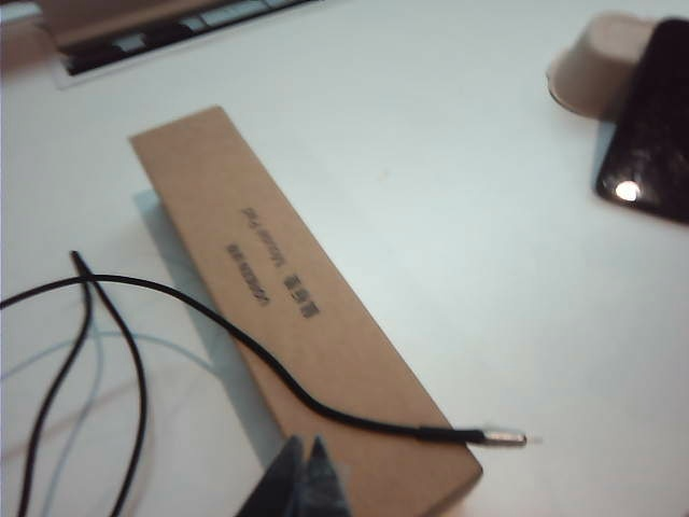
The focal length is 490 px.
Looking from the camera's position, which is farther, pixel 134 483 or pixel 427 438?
pixel 134 483

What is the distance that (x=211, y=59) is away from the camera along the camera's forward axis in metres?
0.494

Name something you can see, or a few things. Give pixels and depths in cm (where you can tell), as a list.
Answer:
- box (292,312): 24.9 cm
- tray (603,59): 42.2 cm
- phone (651,141): 37.6 cm
- cable (294,383)

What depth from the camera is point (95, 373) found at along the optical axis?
0.990 ft

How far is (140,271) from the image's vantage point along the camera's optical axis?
0.345m

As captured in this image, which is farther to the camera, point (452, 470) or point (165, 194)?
point (165, 194)

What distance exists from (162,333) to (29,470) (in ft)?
0.327

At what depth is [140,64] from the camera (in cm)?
48.9

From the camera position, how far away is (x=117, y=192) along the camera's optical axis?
389 mm

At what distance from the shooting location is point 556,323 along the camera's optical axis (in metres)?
0.318

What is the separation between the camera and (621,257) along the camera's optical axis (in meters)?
0.348

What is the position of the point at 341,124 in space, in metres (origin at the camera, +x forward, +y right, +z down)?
(0.435, -0.011, -0.120)

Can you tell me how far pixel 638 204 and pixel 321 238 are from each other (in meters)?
0.241

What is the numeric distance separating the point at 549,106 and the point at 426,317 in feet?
0.829

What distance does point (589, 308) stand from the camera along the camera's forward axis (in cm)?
32.5

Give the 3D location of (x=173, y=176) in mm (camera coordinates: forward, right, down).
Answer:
(307, -113, -52)

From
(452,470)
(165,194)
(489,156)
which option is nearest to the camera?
(452,470)

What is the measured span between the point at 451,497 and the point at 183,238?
0.629ft
